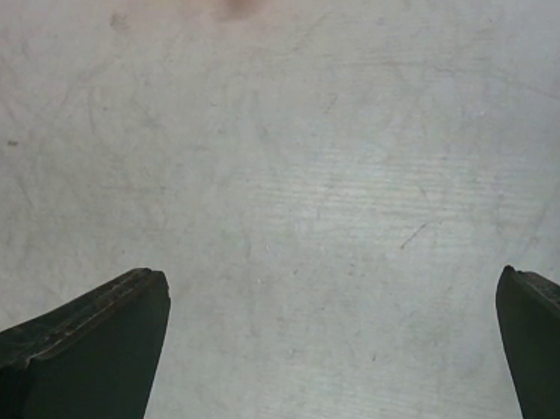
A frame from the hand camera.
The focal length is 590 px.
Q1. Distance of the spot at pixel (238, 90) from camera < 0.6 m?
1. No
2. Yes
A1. 2

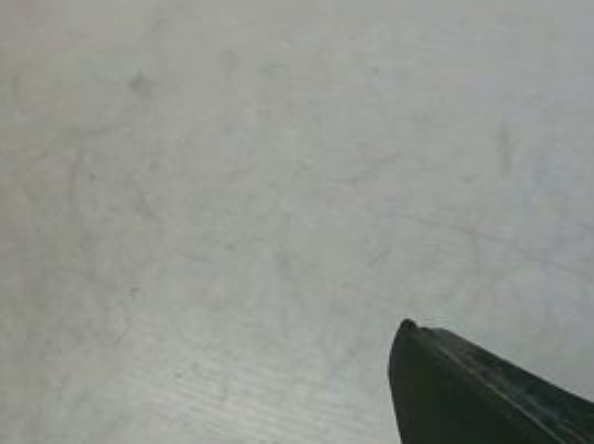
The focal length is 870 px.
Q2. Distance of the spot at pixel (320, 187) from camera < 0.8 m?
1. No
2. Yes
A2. 2

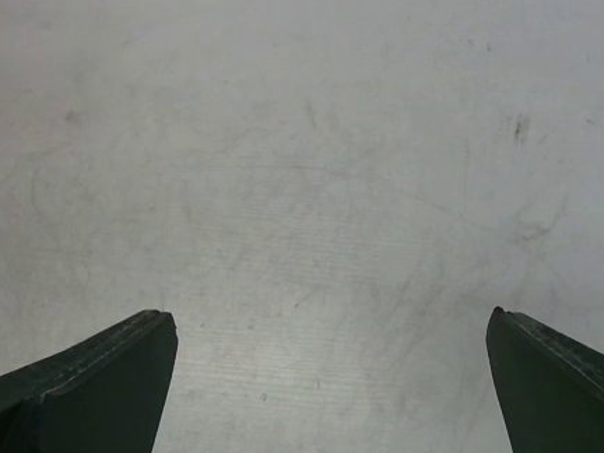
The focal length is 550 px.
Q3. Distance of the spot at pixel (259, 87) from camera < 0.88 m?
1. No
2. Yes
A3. 2

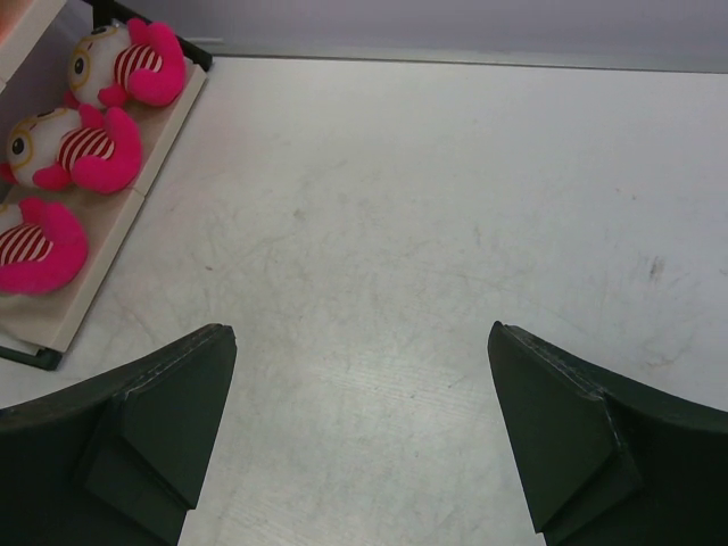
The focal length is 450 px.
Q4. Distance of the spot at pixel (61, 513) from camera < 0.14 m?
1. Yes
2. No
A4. 1

